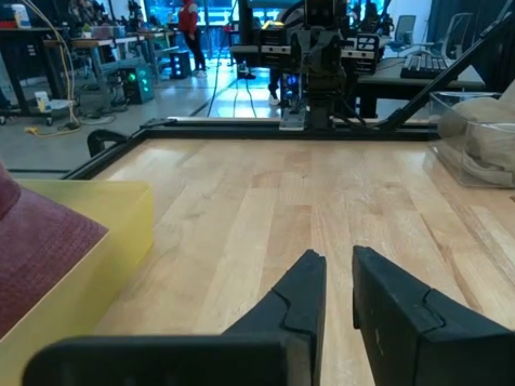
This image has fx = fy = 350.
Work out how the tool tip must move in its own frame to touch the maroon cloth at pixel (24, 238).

Left by 22.0 centimeters, down by 6.4 centimeters, forward by 13.6 centimeters.

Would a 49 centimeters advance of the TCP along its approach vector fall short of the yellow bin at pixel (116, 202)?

Nope.

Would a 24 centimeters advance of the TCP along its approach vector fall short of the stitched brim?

Nope.

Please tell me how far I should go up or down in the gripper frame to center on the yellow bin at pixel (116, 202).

Down by 8.0 centimeters.

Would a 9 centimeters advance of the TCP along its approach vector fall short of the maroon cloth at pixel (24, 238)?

Yep.

